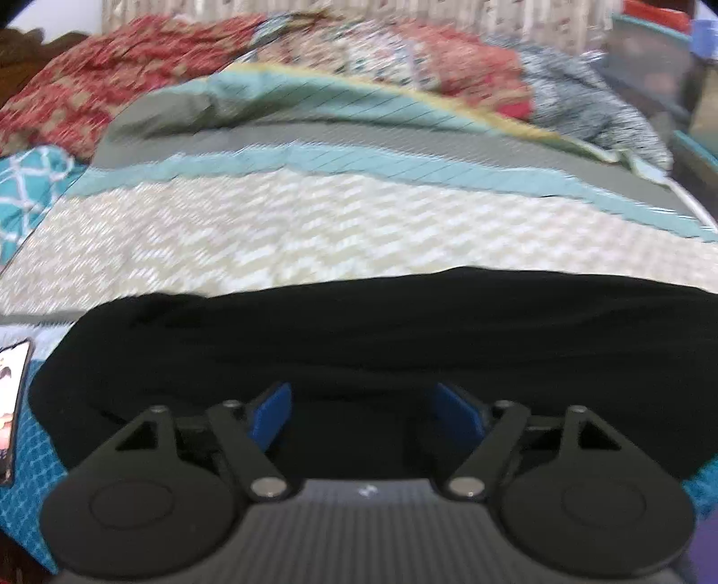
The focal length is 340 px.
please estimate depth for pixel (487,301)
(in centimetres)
23.6 cm
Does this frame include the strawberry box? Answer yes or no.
no
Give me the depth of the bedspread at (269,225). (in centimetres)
32.4 cm
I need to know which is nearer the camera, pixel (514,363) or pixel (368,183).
pixel (514,363)
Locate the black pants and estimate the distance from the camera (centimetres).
(381,340), 21.5 cm
